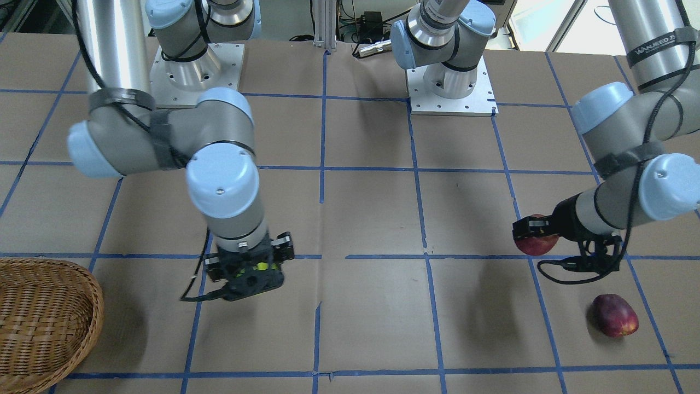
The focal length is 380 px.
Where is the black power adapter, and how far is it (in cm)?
(371, 23), 221.9 cm
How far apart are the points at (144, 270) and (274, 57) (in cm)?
71.1
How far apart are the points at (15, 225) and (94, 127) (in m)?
0.600
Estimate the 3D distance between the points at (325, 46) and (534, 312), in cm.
93.1
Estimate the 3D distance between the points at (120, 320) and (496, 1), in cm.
215.1
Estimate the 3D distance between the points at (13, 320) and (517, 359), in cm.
99.2
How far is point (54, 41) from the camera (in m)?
1.158
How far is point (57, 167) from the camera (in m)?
0.942
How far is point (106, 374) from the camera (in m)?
0.717
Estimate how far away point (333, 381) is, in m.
0.726
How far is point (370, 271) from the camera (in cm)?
83.8
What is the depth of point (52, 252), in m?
0.831
